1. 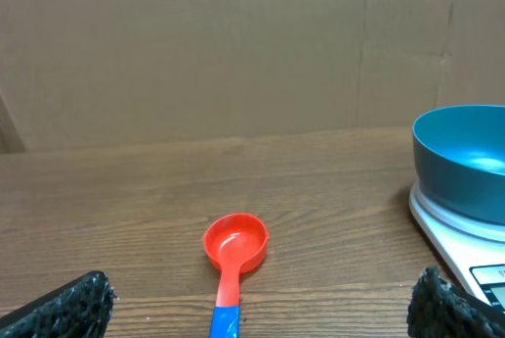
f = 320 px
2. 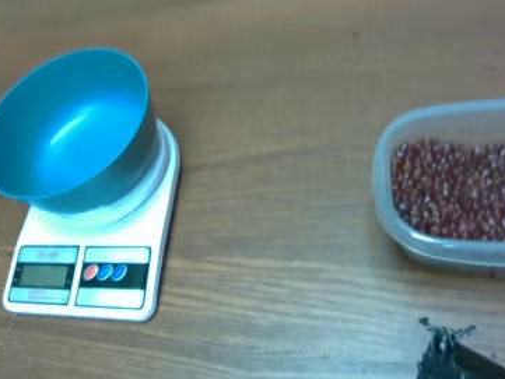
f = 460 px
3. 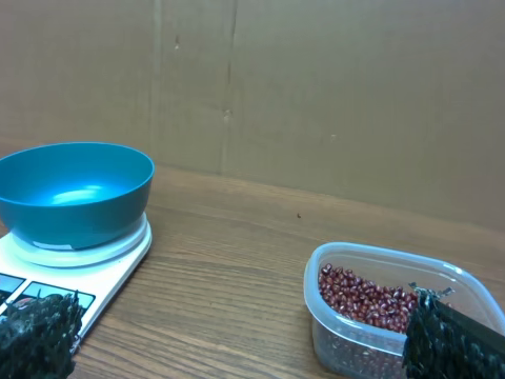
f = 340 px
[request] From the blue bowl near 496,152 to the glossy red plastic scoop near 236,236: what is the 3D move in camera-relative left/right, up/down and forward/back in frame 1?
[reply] Left by 306 millimetres, then down by 93 millimetres, then back by 32 millimetres
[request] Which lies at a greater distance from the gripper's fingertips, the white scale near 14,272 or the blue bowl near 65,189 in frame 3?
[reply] The blue bowl
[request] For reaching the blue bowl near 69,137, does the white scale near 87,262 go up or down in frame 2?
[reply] Up
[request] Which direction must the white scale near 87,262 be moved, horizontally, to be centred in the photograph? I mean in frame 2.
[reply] Right
